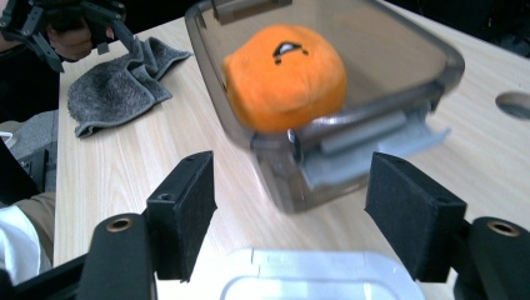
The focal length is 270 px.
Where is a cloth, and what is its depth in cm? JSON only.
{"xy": [115, 93], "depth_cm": 39.5}
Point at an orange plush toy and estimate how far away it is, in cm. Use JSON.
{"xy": [284, 71], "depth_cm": 23.3}
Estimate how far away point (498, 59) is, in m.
0.36
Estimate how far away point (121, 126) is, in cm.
38.4
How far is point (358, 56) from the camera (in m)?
0.28
